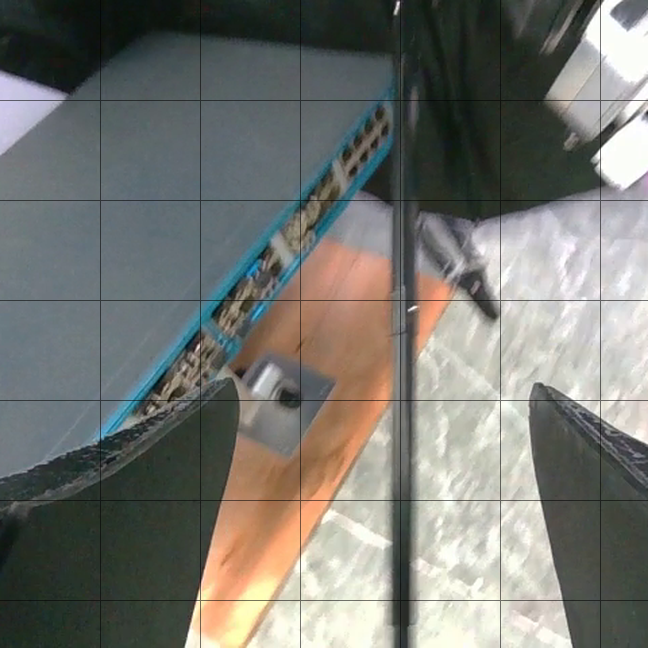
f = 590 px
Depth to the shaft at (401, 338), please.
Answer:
about 17.9 centimeters
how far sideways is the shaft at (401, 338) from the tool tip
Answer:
0.4 centimeters to the right
